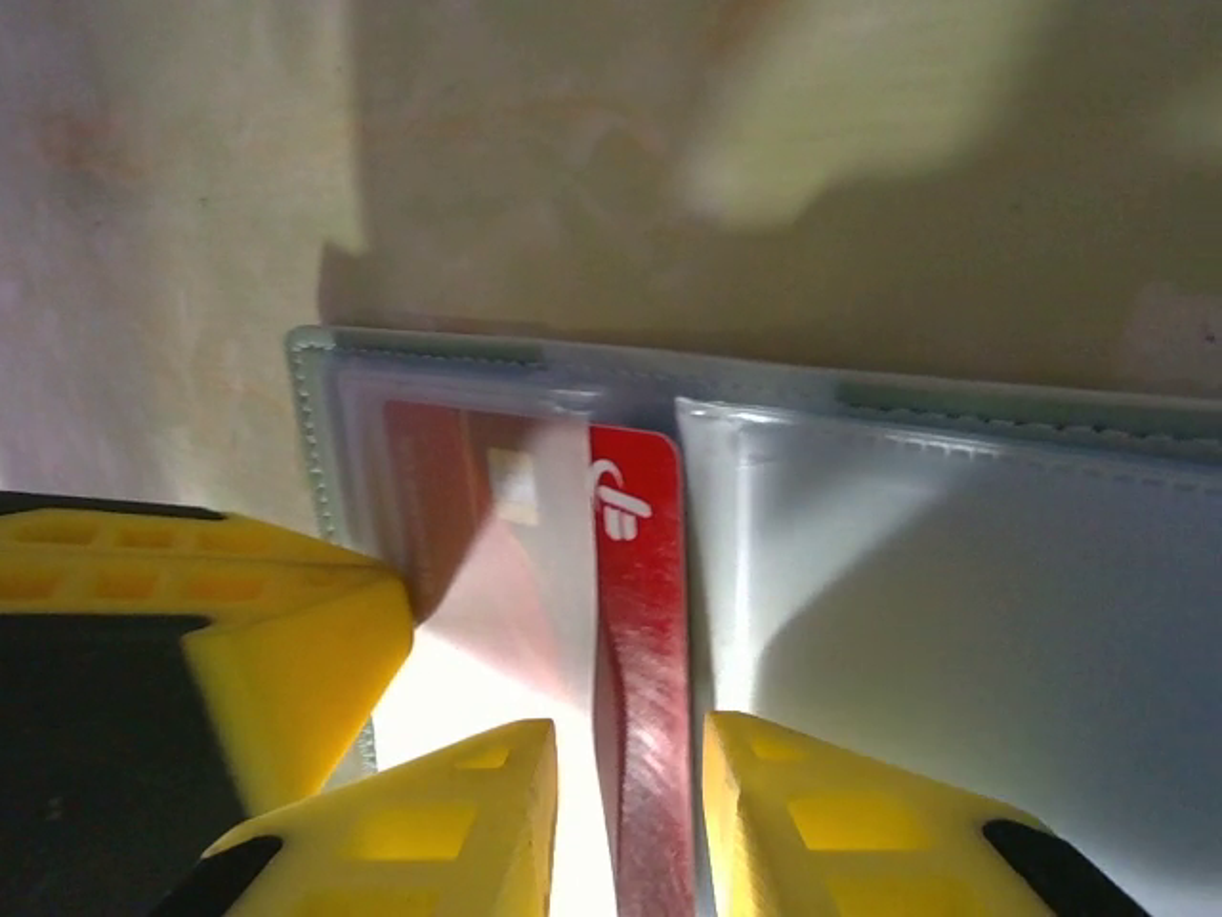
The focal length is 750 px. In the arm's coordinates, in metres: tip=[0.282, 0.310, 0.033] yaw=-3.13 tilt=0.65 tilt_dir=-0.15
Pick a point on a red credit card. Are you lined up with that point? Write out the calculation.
Red credit card: at (636, 554)
Spot straight below the gripper: (678, 704)
Offset right in the picture: about -0.006 m
Offset up in the picture: about 0.021 m
Picture right, in the arm's axes = (cos(yaw), sin(yaw)) = (cos(-3.13), sin(-3.13)) = (-1.000, -0.012)
Picture up, in the arm's axes = (-sin(yaw), cos(yaw)) = (0.012, -1.000)
Move = offset right * picture right + offset up * picture up = -0.006 * (-1.000, -0.012) + 0.021 * (0.012, -1.000) = (0.006, -0.021) m
New position = tip + move = (0.282, 0.310) + (0.006, -0.021) = (0.288, 0.289) m
Length of the move = sqrt(0.006^2 + (-0.021)^2) = 0.022 m
Lined up (within 0.02 m)? 0.022 >= 0.02, so no
